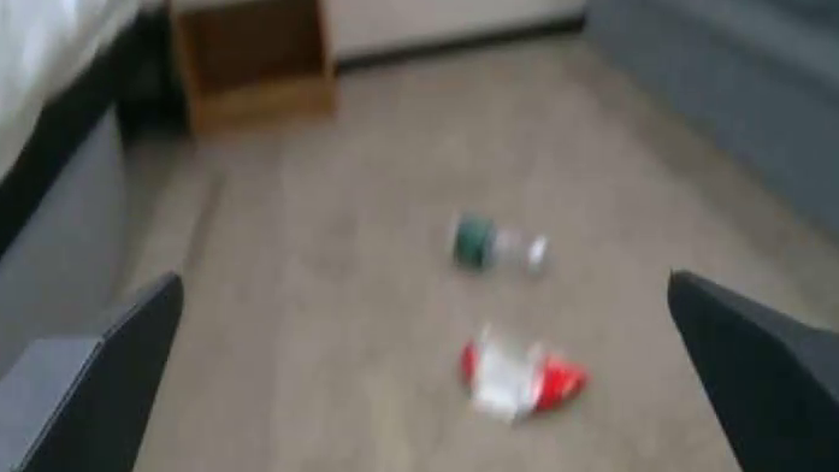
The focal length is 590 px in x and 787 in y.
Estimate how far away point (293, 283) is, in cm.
104.6
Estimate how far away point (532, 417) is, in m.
0.744
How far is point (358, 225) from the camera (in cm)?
116.6
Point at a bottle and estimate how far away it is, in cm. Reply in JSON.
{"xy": [484, 246], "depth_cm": 97.3}
